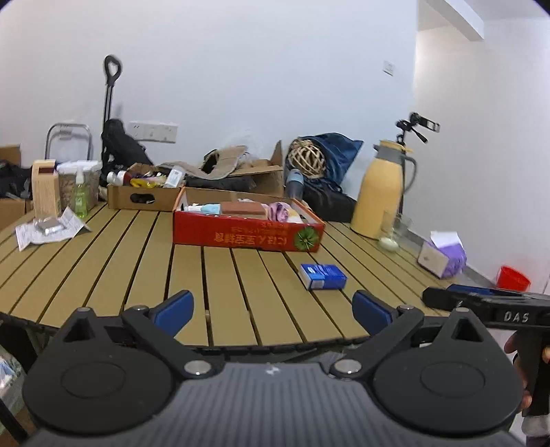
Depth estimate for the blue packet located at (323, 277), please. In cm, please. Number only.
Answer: 42.8
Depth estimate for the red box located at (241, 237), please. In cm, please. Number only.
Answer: 52.3
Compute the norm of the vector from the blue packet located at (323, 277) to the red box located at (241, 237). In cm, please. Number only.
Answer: 19.1
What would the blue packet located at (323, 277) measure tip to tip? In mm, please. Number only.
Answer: 83
